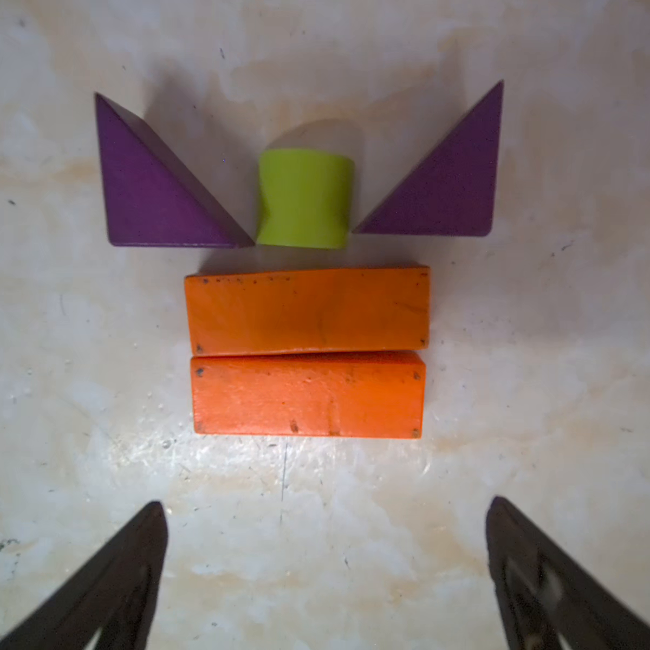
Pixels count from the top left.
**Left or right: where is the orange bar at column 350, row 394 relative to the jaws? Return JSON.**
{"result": "right"}

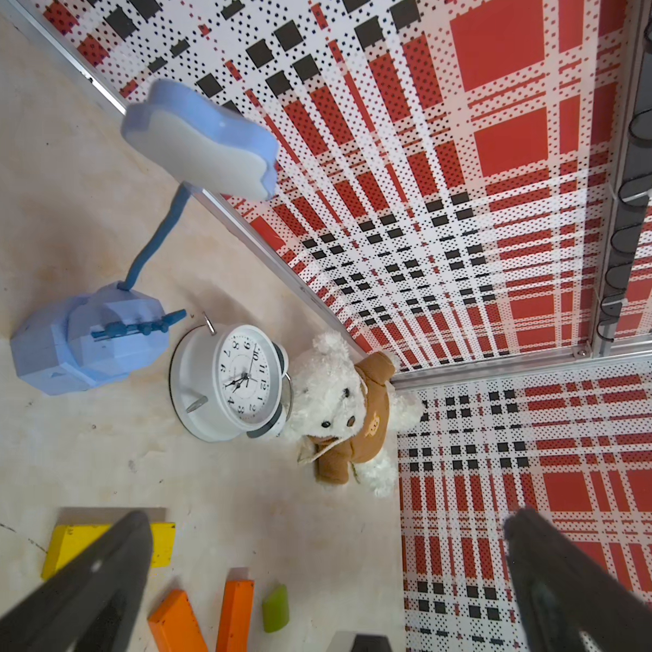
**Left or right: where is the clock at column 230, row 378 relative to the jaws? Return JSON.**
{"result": "left"}

